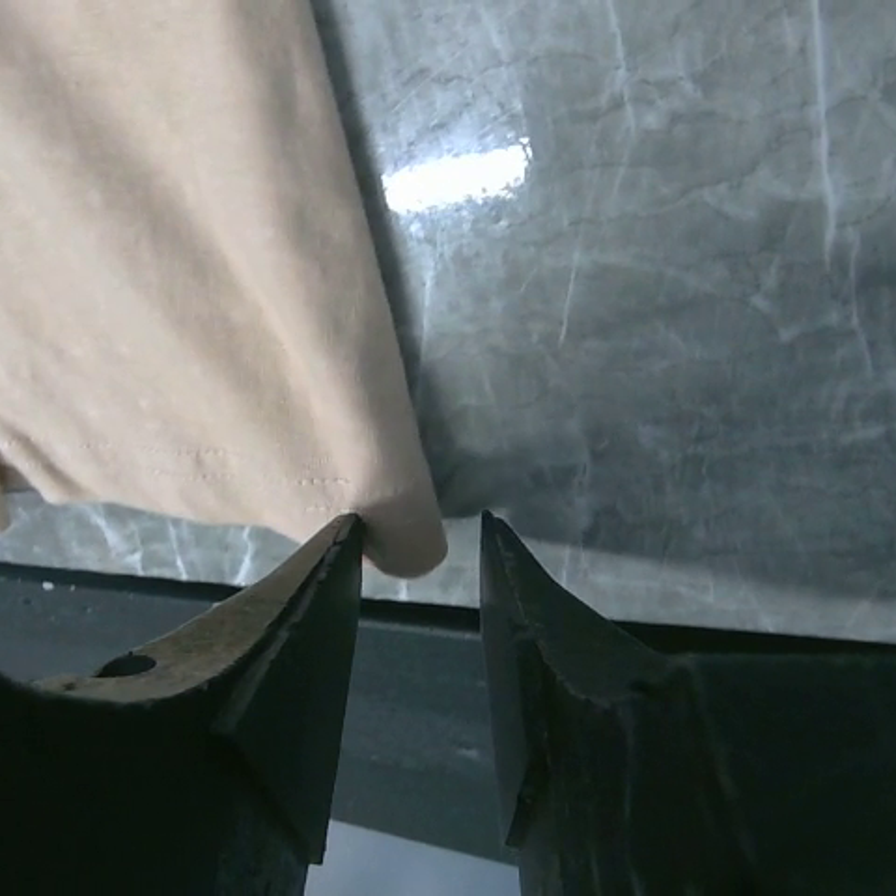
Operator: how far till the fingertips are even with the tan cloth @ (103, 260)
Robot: 1.6 in
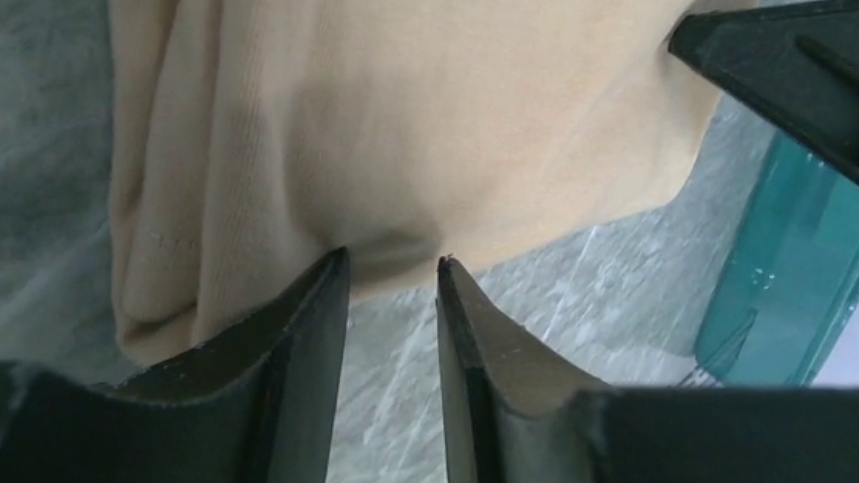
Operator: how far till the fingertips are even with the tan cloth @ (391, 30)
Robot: 0.8 in
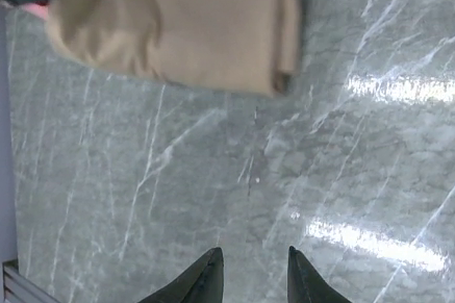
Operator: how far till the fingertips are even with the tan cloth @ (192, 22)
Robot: 10.4 in
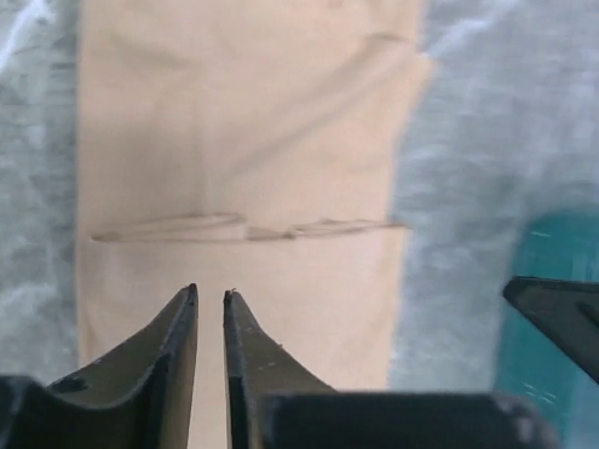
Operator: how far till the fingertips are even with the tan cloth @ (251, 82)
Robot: 6.5 in
